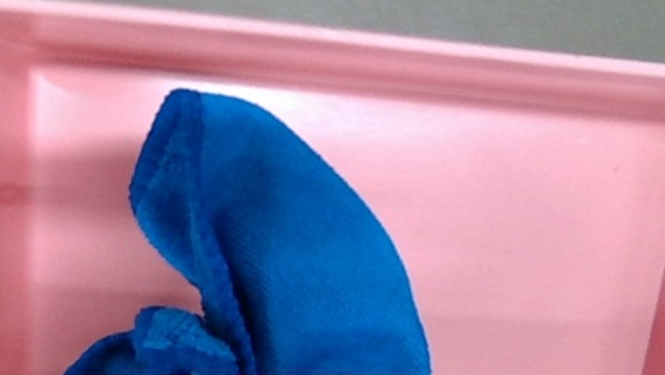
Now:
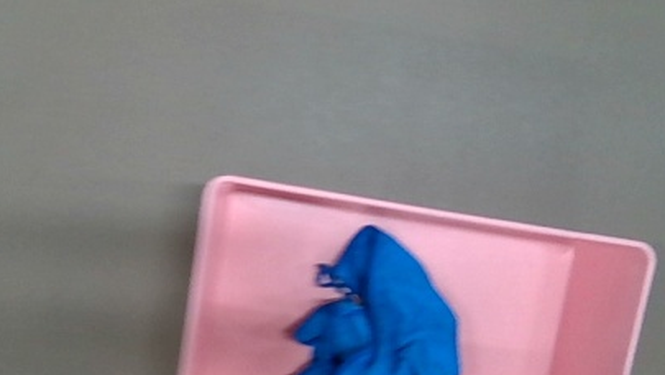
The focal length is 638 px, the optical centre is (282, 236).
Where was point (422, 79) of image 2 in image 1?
out of view
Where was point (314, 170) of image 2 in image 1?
[192, 8]
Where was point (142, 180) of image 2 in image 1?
out of view
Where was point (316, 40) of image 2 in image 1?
out of view
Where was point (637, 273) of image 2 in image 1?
out of view
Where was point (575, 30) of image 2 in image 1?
out of view
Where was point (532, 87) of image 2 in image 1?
out of view
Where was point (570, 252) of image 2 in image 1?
out of view
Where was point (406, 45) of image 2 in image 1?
out of view
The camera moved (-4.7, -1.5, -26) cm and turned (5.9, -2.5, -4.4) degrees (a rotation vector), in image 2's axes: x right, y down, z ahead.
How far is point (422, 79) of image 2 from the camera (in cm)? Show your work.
Same point in image 1: out of view, so can't triangulate
Depth ≈ 53.5 cm
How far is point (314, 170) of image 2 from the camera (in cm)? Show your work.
Same point in image 1: (192, 8)
Lens distortion: small
With the camera's turn undone = (192, 8) rotated by (-5.9, 2.5, 4.4) degrees = (237, 76)
Disparity in y = 76 - 170 = -94 px
Pixels from centre = 76 - 236 = -160 px
Depth = (focal length · move down - pixels from centre · move ahead) / disparity = (638 · (-1.5) - (-160) · (-26)) / (-94) = (-957 - 4160) / (-94) = -5117 / (-94) = 54.4 cm
